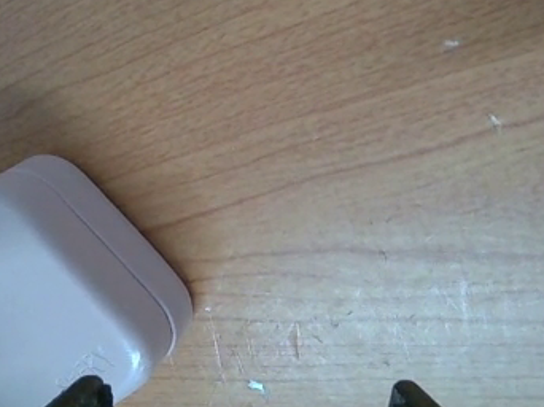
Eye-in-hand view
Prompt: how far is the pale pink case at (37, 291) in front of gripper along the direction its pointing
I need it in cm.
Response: 6.0 cm.

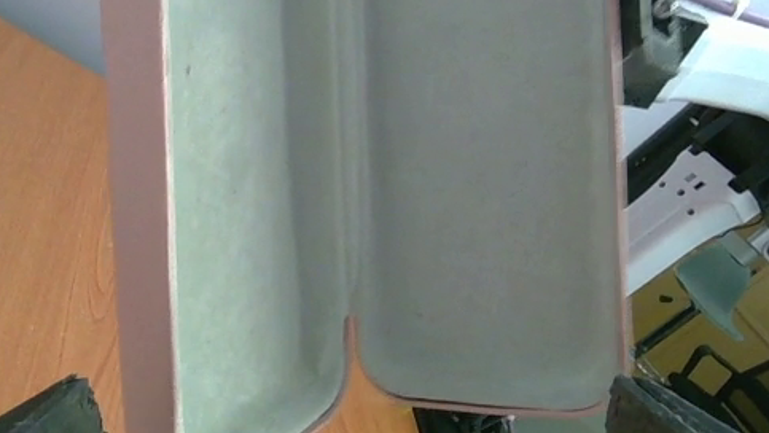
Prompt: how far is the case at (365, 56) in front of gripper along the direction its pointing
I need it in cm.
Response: 10.1 cm.

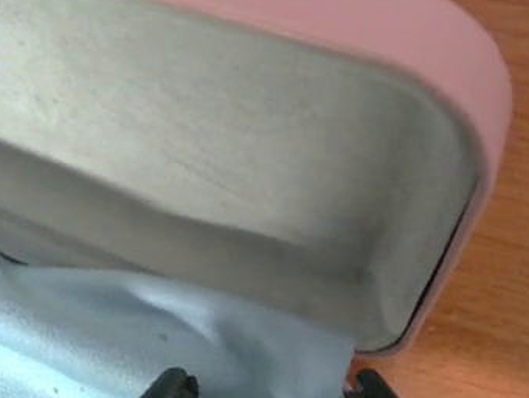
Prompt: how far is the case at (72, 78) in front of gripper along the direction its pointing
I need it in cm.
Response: 3.8 cm.

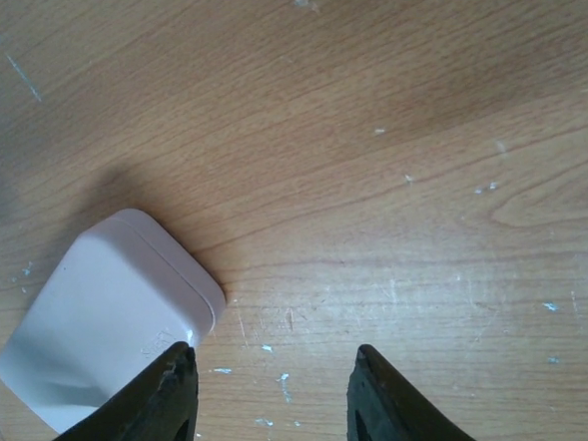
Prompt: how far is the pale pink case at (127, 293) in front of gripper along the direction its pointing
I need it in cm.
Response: 5.9 cm.

